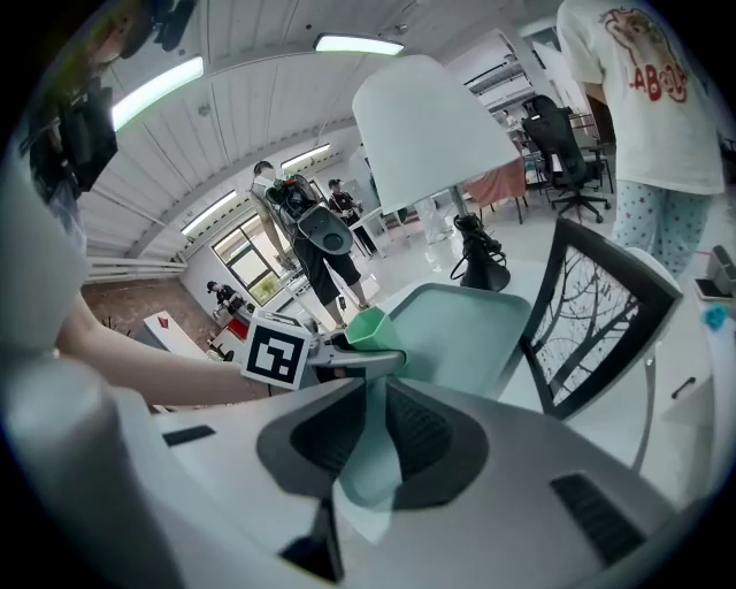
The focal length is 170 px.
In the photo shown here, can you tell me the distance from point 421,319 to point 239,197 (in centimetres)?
450.4

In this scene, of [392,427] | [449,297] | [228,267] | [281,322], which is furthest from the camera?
[228,267]

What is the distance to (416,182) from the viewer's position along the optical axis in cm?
16.8

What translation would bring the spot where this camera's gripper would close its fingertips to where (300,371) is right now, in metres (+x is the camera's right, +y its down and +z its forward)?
(-0.069, 0.028, 0.058)

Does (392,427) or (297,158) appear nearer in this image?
(392,427)

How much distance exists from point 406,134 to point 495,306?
0.863 ft

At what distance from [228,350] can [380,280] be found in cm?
276.1

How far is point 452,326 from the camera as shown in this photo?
262mm

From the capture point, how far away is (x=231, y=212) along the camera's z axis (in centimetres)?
317.9

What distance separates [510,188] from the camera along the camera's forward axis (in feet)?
4.305

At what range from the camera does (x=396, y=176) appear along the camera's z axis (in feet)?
0.613

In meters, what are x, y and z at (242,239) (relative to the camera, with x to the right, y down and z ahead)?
(-3.175, -1.282, 3.490)

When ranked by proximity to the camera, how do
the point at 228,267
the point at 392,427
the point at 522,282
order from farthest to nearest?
the point at 228,267, the point at 522,282, the point at 392,427

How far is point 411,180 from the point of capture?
0.565 ft

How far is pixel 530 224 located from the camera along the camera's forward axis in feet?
4.398

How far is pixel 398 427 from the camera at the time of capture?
3.47 inches

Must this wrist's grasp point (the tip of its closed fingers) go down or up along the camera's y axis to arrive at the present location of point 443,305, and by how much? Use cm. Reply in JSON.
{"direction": "up", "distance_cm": 3.0}

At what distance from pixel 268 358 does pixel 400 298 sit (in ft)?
1.025

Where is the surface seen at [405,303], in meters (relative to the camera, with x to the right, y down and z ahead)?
(0.069, 0.022, 0.379)

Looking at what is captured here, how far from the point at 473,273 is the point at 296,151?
13.157 ft

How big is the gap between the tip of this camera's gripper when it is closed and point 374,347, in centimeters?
10.3

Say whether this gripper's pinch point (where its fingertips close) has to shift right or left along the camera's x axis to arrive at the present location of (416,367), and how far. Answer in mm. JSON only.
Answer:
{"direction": "right", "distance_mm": 70}

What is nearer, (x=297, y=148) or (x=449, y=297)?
(x=449, y=297)

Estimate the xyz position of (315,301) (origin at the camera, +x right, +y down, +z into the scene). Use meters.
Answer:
(-1.038, 0.159, 2.991)

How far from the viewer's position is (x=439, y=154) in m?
0.142

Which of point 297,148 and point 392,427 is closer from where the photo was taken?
point 392,427

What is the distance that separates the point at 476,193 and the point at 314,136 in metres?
3.097
